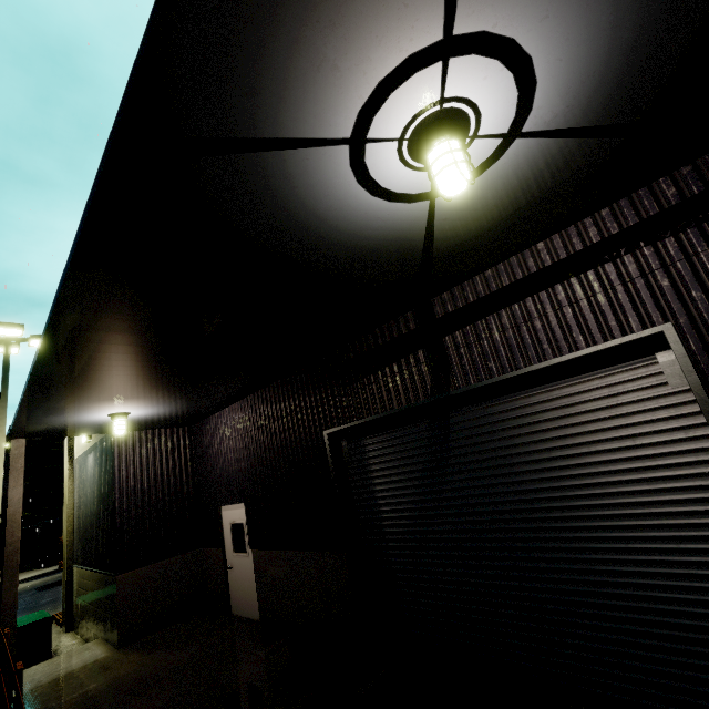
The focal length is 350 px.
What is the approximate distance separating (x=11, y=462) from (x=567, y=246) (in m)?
11.0

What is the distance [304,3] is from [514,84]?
1333mm

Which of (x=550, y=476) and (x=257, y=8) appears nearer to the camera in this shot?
(x=257, y=8)

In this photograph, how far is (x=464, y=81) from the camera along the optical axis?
6.77ft

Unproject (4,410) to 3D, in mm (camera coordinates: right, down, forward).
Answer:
(-11785, 1886, 11953)

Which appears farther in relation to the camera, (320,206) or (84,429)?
(84,429)

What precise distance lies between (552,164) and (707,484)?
3250mm

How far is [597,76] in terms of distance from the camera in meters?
2.22

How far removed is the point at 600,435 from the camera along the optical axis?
3.88m

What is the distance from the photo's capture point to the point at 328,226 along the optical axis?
3.06m

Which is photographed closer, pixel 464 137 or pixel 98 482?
pixel 464 137

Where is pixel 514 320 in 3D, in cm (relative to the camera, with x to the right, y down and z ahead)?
(195, -41, 431)

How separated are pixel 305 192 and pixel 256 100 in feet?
2.46

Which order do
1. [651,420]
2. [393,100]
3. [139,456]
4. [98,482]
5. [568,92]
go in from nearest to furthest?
[393,100] < [568,92] < [651,420] < [139,456] < [98,482]

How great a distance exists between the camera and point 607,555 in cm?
378

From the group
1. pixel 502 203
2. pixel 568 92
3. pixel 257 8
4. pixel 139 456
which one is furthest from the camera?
pixel 139 456

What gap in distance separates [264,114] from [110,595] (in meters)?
11.2

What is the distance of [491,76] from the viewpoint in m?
2.07

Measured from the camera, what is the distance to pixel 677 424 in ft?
11.3

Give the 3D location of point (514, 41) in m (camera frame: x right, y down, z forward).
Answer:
(0.86, -1.68, 1.91)

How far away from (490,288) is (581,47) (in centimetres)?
272

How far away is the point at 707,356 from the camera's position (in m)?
3.14

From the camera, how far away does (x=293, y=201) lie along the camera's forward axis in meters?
2.69
